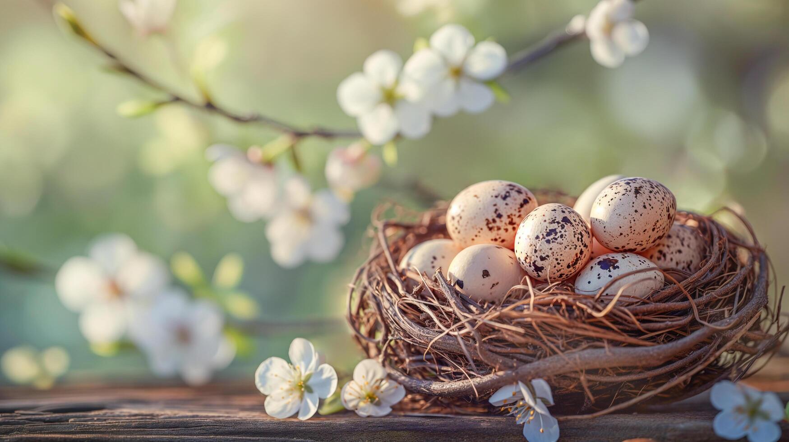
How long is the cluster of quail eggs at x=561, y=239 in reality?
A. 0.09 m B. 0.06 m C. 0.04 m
A. 0.09 m
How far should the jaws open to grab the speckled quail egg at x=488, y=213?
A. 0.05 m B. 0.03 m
B. 0.03 m
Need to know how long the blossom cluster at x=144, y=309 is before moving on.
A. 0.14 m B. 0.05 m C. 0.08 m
C. 0.08 m
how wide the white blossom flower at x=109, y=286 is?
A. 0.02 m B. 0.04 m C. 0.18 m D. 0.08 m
B. 0.04 m
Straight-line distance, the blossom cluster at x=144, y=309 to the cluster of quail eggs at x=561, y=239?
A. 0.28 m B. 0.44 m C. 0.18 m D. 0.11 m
C. 0.18 m
